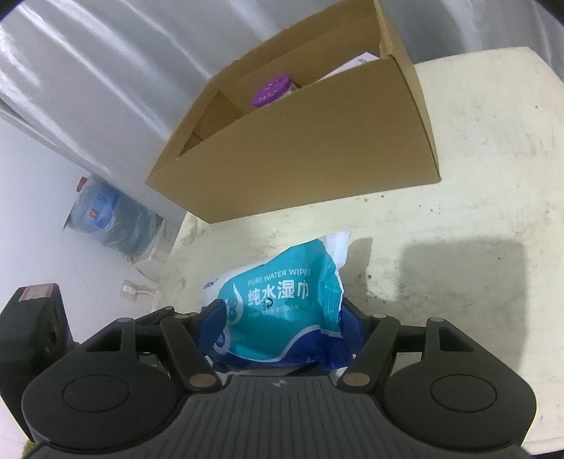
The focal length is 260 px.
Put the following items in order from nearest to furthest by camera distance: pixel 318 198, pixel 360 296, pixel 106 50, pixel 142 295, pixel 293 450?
pixel 293 450
pixel 360 296
pixel 318 198
pixel 106 50
pixel 142 295

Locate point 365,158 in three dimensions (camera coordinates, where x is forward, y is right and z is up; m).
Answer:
(0.171, 0.061, 0.056)

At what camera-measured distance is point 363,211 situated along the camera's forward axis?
0.668ft

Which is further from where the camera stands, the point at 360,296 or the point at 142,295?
the point at 142,295

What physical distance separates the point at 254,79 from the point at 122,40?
0.34m

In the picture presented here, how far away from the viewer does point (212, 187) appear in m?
0.27

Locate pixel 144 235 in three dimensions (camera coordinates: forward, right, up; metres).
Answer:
(1.017, -0.559, 0.016)

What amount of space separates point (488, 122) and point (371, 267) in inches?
6.31

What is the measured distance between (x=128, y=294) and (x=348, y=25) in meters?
1.23

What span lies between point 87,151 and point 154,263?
0.56 m

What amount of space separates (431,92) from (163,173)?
0.956ft

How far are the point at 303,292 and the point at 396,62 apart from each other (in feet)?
0.40

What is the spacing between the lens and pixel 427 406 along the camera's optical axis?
0.139 ft

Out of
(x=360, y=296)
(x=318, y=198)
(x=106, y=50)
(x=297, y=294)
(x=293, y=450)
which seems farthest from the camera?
(x=106, y=50)

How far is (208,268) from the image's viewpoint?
1.030ft

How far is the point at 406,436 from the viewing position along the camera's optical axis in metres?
0.04

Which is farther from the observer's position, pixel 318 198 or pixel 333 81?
pixel 318 198

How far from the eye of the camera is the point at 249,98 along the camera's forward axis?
0.38m

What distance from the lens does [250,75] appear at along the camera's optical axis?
33.7 cm

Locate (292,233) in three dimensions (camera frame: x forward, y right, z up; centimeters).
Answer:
(24.7, 1.4, 0.6)

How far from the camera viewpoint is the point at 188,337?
76 mm

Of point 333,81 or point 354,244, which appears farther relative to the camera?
point 354,244

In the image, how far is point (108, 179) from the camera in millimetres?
834
